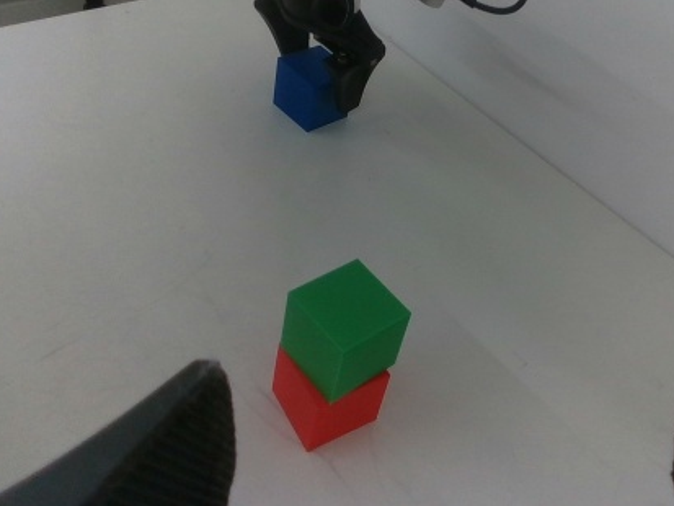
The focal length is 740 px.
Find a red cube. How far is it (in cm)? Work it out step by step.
Location: (327, 407)
Edges: (274, 394), (376, 417)
Size in pixels = sqrt((376 - 274)^2 + (417 - 394)^2) = 105 px
Actual size ≈ 6.7 cm
Distance from the camera = focal length * actual size / size in pixels = 740 * 6.7 / 105 = 47.2 cm
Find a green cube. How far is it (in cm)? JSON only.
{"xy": [348, 320], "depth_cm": 40.4}
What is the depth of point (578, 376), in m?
0.550
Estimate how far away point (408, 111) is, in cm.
72.8
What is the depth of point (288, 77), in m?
0.664
